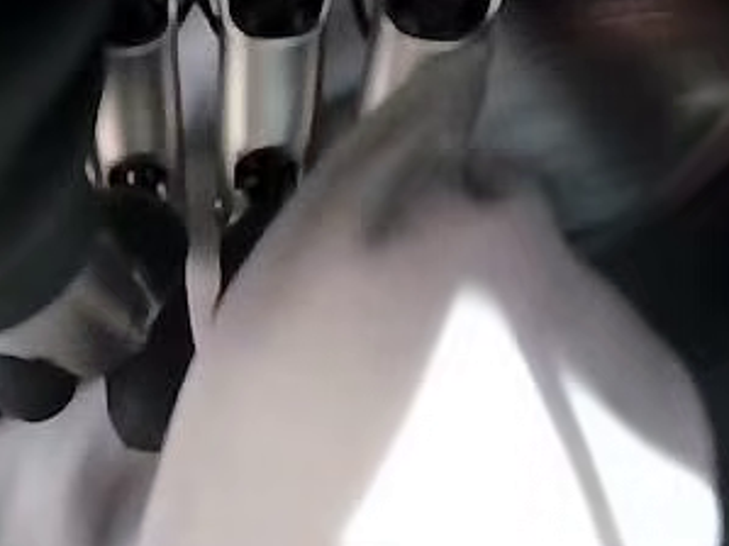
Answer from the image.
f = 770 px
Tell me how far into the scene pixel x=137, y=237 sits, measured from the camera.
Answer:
From the lens, pixel x=137, y=237 is about 10 cm away.
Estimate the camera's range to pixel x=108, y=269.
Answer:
Measured from the camera, pixel x=108, y=269 is 9 cm away.
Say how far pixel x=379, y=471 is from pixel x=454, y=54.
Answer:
A straight line from pixel x=379, y=471 to pixel x=454, y=54 would be 5 cm long.
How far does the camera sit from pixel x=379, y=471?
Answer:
The depth of pixel x=379, y=471 is 10 cm.
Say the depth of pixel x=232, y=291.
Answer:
The camera is separated from pixel x=232, y=291 by 11 cm.
